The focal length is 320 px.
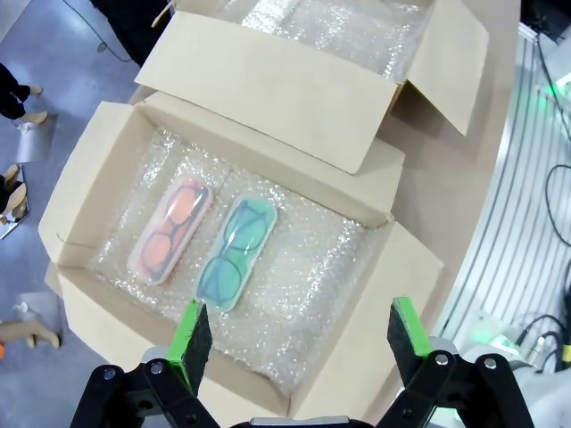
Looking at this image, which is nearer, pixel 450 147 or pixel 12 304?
pixel 450 147

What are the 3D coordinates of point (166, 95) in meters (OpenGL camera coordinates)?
(-0.170, 0.177, -0.420)

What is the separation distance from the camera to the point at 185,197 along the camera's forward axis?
0.456m

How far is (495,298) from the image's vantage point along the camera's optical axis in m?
0.535

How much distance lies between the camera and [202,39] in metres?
0.402

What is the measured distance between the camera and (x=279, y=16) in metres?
0.473

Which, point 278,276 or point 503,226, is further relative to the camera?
point 503,226

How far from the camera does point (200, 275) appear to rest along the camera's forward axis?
41.8cm

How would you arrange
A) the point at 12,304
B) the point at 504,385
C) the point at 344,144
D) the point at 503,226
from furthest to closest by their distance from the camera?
the point at 12,304, the point at 503,226, the point at 344,144, the point at 504,385

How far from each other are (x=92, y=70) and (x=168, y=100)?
5.491ft

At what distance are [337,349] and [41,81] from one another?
2.370 metres

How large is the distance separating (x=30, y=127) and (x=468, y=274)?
90.74 inches

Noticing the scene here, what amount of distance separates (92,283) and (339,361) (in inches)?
13.43

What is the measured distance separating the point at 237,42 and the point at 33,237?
181.2cm

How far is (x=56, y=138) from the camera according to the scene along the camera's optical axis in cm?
150.4

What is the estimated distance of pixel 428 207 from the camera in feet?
1.423

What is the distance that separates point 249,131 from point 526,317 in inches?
25.63

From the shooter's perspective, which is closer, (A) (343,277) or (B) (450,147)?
(A) (343,277)

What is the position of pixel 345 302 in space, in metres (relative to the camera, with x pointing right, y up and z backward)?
(0.068, -0.094, -0.352)

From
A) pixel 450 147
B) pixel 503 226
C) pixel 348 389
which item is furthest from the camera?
pixel 503 226

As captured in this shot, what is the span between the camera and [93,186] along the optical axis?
37.4cm

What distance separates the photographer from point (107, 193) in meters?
0.413

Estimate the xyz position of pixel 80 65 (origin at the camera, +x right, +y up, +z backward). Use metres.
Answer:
(-1.275, 0.957, -1.571)
